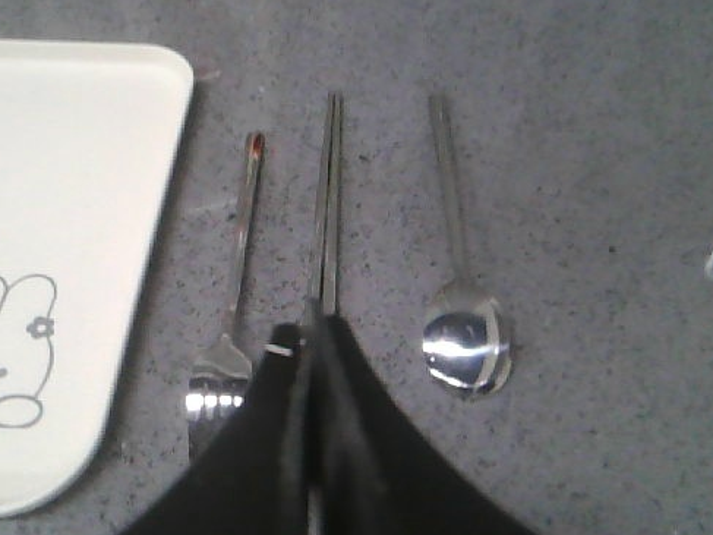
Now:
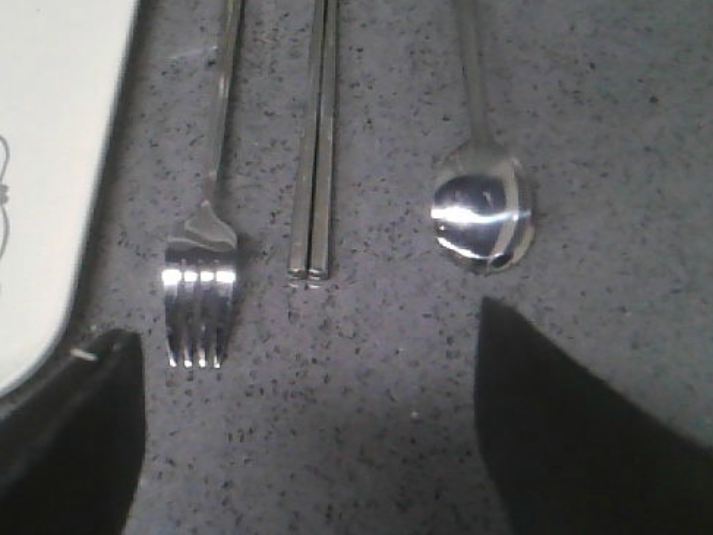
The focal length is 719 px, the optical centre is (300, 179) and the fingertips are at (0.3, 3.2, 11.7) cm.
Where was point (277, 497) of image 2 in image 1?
out of view
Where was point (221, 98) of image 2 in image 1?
[240, 246]
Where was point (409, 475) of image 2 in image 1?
out of view
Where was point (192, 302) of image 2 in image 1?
[212, 422]
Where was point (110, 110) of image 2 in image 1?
[145, 256]
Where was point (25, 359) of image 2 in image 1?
[63, 473]
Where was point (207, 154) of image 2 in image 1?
[227, 293]
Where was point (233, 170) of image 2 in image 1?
[249, 307]
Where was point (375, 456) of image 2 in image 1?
out of view
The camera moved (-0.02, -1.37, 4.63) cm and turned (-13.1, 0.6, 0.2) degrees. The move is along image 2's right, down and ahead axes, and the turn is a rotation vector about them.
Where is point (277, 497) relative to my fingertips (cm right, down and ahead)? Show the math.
In image 1: out of view, so can't triangulate
Depth ≈ 21.6 cm
Right of the camera = (x - centre x) · depth / focal length = (277 - 300) · 21.6 / 719 = -0.7 cm
Down from the camera = (y - centre y) · depth / focal length = (497 - 179) · 21.6 / 719 = 9.6 cm
Offset = (right, down, depth) - fingertips = (-0.7, 9.6, 21.6) - (0.3, 3.2, 11.7) = (-1.0, 6.4, 9.9) cm
Between the fingers? no
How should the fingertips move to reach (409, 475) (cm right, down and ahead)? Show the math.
In image 1: out of view, so can't triangulate
Depth ≈ 21.9 cm
Right of the camera = (x - centre x) · depth / focal length = (409 - 300) · 21.9 / 719 = 3.3 cm
Down from the camera = (y - centre y) · depth / focal length = (475 - 179) · 21.9 / 719 = 9.0 cm
Offset = (right, down, depth) - fingertips = (3.3, 9.0, 21.9) - (0.3, 3.2, 11.7) = (3.0, 5.8, 10.2) cm
Between the fingers? no
